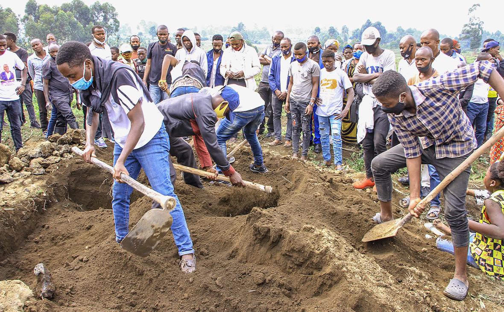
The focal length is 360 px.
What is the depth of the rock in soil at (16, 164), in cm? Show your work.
Edge pixels: (10, 159), (22, 169)
Actual size: about 23.0 cm
Size in pixels = sqrt((22 - 10)^2 + (169 - 159)^2) = 16 px
Depth = focal length * actual size / size in pixels = 360 * 23.0 / 16 = 517.5 cm
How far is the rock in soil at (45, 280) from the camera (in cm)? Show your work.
Edge pixels: (42, 263), (44, 298)
Actual size: about 27.7 cm
Size in pixels = sqrt((44 - 42)^2 + (298 - 263)^2) = 35 px
Depth = focal length * actual size / size in pixels = 360 * 27.7 / 35 = 284.9 cm
